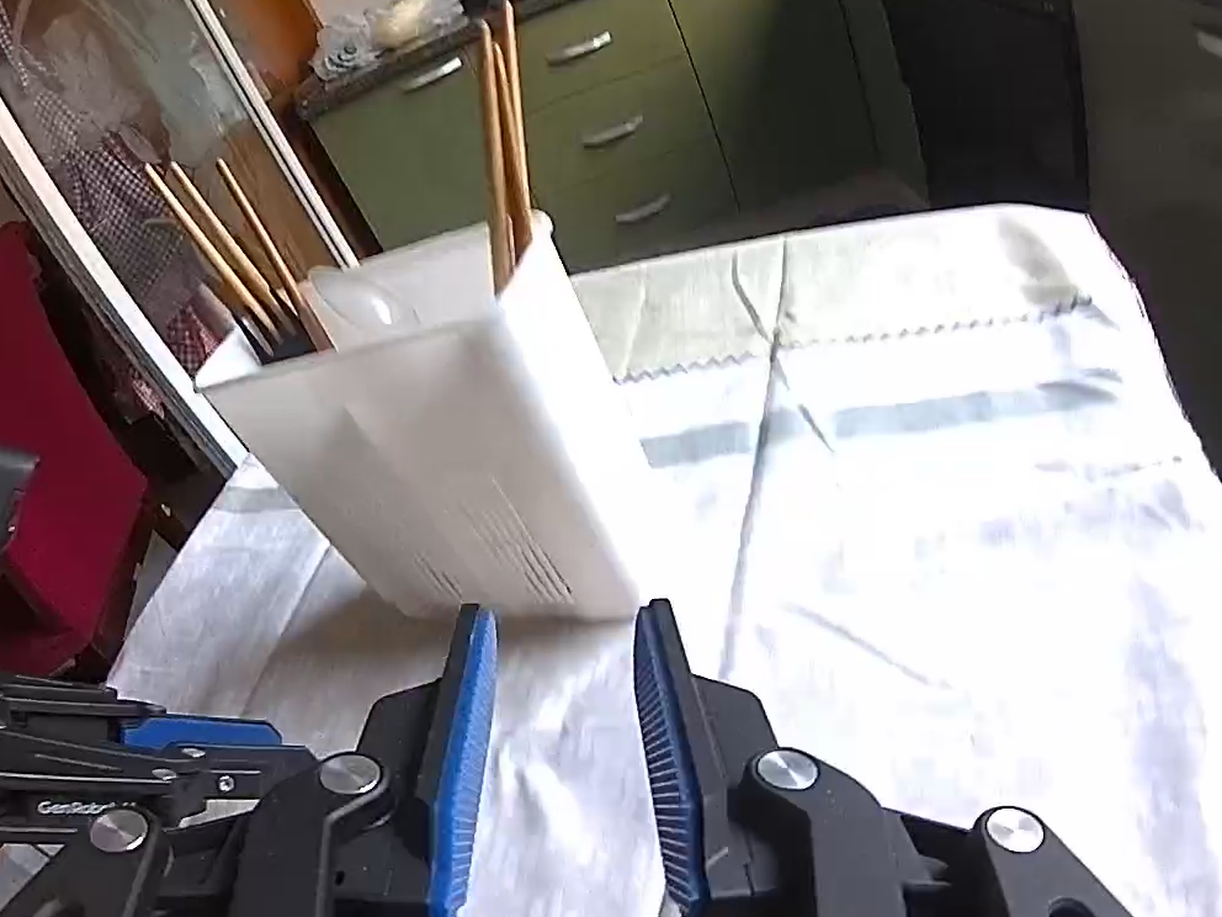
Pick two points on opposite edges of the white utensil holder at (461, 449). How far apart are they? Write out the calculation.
Actual size: about 15.5 cm
Edge pixels: (358, 268), (500, 612)
Size in pixels = sqrt((500 - 358)^2 + (612 - 268)^2) = 372 px
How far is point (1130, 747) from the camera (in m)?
0.180
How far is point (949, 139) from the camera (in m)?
1.287
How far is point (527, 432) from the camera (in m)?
0.239
